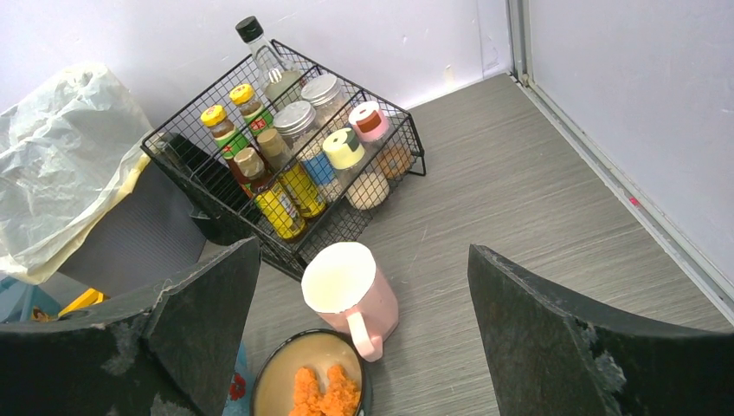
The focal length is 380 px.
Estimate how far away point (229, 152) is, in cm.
51.2
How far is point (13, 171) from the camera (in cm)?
42.9
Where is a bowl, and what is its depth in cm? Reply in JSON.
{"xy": [317, 348], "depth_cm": 41.2}
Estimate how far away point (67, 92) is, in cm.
58.9
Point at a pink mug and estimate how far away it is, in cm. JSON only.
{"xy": [344, 286], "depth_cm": 37.1}
